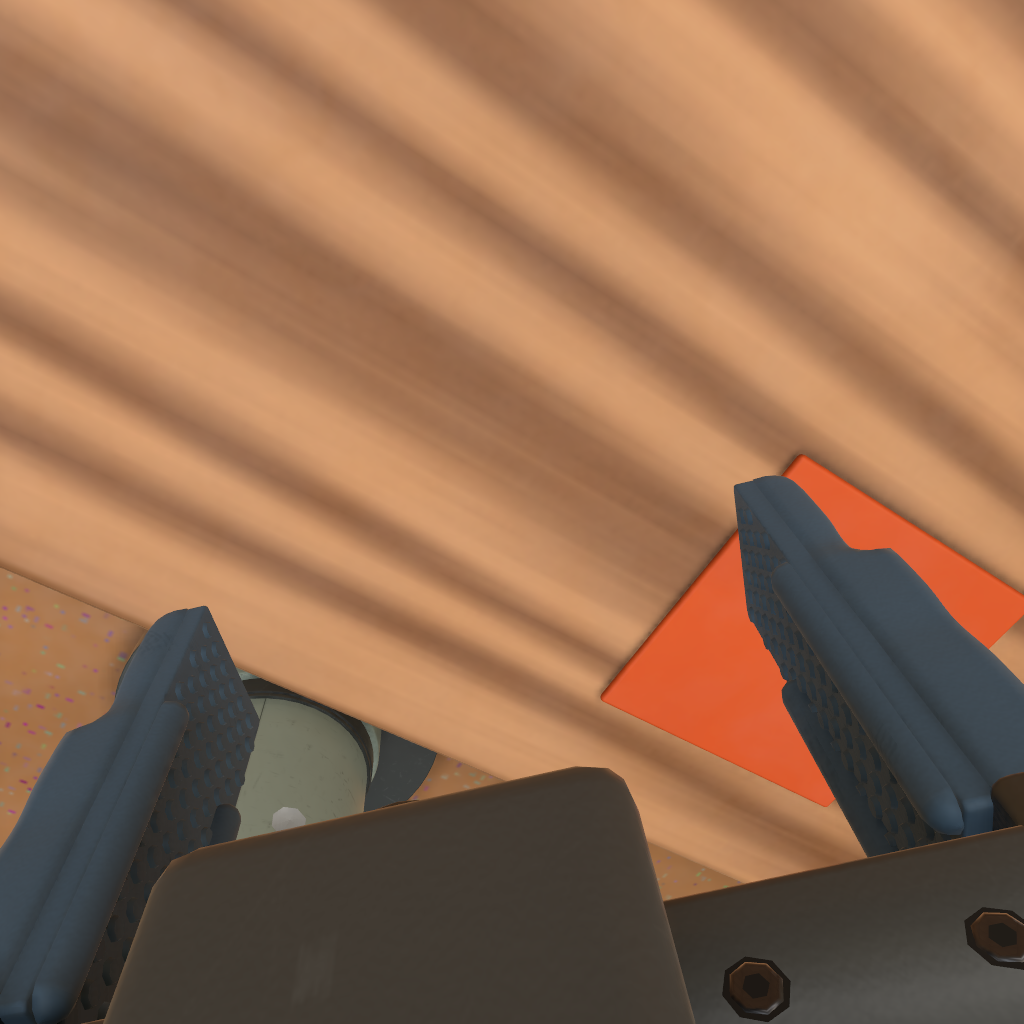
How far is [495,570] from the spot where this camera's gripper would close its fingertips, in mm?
171

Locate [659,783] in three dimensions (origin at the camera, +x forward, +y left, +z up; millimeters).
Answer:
(385, -67, -122)

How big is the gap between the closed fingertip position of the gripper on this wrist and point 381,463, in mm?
158

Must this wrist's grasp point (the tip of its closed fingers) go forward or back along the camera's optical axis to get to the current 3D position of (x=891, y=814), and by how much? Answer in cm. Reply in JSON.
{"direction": "back", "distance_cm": 5.3}

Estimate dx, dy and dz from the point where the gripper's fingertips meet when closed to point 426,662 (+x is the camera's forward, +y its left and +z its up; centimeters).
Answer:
(18.9, 3.0, -4.3)

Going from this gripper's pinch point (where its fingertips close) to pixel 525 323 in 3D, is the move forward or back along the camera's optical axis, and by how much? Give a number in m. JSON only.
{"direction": "forward", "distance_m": 0.129}

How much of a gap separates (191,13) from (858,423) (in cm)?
25.2

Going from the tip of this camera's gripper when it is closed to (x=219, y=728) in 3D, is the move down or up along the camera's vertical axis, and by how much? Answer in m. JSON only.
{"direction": "down", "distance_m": 0.019}

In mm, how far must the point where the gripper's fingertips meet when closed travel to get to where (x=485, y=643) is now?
190

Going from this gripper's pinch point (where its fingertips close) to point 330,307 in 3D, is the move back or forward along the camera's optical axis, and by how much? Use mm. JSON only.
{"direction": "forward", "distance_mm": 122}

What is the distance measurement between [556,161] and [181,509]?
6.94 inches

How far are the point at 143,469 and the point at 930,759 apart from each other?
276 mm

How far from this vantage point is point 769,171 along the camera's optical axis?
0.27 metres

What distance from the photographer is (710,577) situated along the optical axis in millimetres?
332

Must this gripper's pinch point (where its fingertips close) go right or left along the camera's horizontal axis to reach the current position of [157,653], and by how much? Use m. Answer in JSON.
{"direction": "left", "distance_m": 0.053}

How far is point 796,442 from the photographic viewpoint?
12.33 inches

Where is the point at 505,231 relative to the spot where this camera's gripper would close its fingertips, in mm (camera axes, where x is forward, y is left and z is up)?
(115, -3, 107)

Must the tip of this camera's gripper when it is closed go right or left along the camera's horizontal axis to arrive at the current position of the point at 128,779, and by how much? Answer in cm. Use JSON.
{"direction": "left", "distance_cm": 4.6}

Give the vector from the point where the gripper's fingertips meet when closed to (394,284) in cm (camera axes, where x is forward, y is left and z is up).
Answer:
(12.0, 3.3, 9.1)

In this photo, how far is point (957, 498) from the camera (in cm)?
32.9
